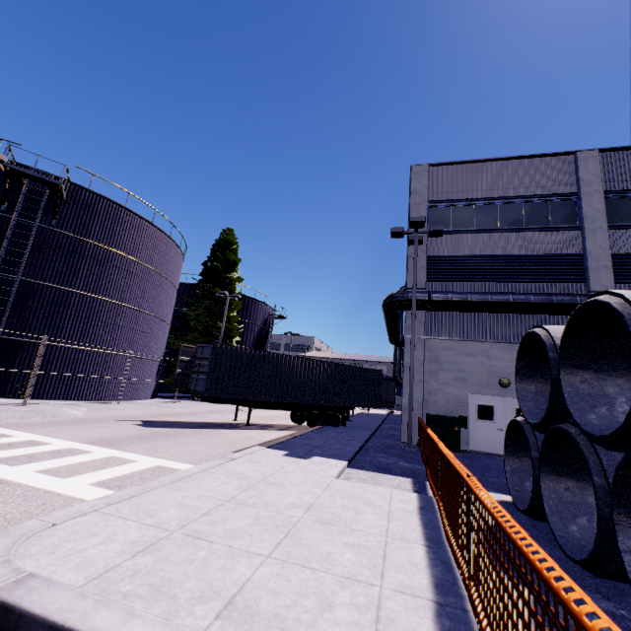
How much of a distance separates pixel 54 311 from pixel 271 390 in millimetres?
12829

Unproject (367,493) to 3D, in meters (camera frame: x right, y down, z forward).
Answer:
(1.02, 3.51, 6.22)

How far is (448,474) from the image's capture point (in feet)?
16.6

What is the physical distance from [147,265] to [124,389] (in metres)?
8.51

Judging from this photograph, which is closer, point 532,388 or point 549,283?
point 532,388

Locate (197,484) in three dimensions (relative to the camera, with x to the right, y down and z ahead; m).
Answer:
(-2.13, 3.05, 5.69)

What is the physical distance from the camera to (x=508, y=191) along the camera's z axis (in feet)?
54.5

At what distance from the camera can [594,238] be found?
14.8 metres

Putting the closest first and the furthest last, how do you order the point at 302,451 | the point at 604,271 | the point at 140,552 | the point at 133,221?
the point at 140,552 → the point at 302,451 → the point at 604,271 → the point at 133,221

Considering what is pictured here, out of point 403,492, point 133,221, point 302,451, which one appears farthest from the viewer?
point 133,221

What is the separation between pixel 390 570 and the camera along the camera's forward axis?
3543 mm

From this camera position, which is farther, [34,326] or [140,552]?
[34,326]

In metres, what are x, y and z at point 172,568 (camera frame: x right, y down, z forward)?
(-1.43, 2.53, 3.15)

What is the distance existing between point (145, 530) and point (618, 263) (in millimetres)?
19869

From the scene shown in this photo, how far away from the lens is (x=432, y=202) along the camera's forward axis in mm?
17531

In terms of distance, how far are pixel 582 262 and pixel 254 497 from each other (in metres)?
17.5

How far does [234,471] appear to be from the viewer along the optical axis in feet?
22.1

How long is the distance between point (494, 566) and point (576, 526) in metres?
4.13

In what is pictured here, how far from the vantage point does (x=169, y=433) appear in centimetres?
1178

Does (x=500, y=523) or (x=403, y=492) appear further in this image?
(x=403, y=492)

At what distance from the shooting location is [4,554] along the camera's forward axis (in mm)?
3049

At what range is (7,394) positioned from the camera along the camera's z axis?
51.5 feet

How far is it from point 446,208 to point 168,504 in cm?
1802
